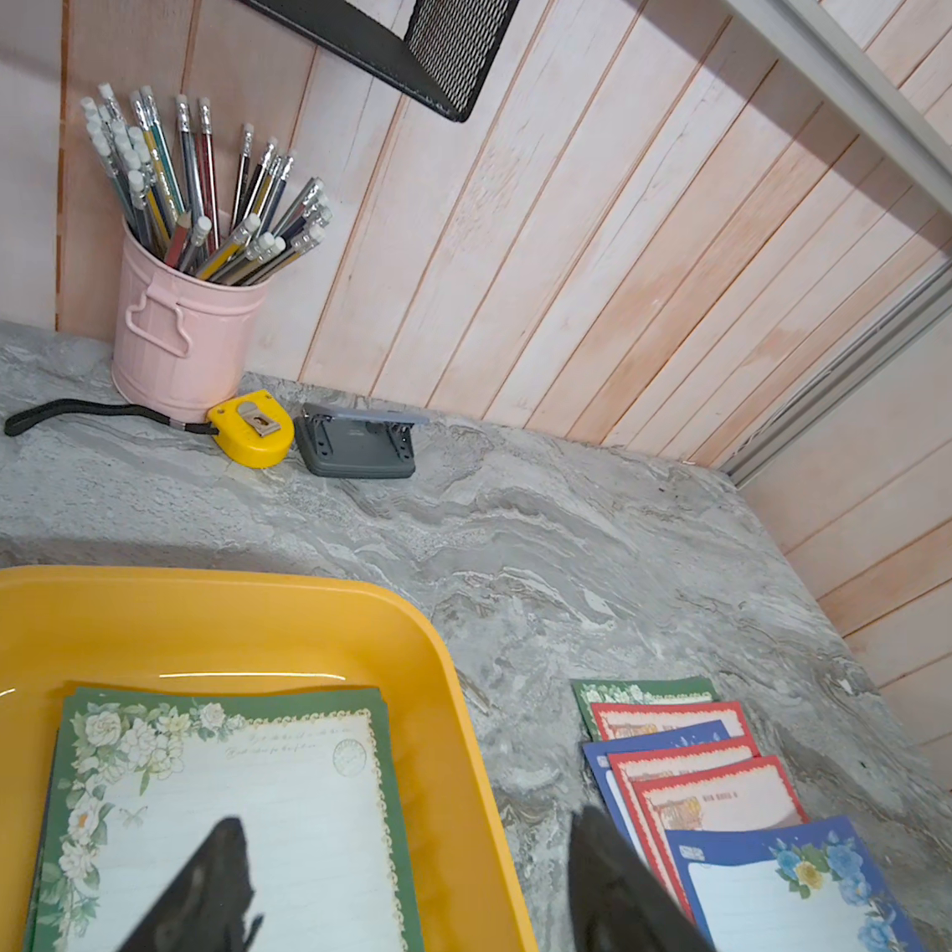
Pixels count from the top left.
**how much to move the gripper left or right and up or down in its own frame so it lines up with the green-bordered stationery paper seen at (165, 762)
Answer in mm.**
Left by 120 mm / down by 138 mm.

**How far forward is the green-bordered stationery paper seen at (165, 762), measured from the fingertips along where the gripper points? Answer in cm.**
13.3 cm.

